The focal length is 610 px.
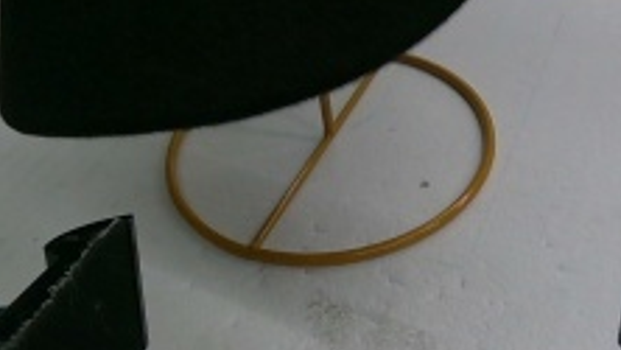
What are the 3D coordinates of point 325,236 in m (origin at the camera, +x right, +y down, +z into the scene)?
(0.006, 0.026, 0.255)

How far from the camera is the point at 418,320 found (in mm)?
219

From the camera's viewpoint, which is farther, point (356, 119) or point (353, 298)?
point (356, 119)

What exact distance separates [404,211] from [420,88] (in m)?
0.090

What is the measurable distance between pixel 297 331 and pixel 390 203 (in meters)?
0.074

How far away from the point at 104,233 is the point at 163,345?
0.147 m

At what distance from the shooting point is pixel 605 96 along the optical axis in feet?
0.980

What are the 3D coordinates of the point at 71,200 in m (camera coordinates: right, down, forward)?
(-0.115, 0.012, 0.293)

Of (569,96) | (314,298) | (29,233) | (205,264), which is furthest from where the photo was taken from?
(569,96)

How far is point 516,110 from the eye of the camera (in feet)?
0.982

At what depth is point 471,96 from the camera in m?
0.307

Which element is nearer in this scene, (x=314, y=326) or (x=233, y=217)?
(x=314, y=326)

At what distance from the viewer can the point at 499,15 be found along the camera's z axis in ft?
1.201

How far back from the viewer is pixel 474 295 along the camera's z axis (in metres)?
0.224

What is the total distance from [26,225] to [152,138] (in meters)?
0.075

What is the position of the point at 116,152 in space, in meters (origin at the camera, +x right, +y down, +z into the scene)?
(-0.101, -0.011, 0.317)

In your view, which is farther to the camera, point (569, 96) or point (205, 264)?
point (569, 96)

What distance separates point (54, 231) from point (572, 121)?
247 mm

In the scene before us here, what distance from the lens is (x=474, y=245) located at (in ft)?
0.791

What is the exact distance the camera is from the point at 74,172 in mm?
310

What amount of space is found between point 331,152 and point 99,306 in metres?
0.215

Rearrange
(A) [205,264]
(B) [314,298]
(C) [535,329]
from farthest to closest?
(A) [205,264], (B) [314,298], (C) [535,329]

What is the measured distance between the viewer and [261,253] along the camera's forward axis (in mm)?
249
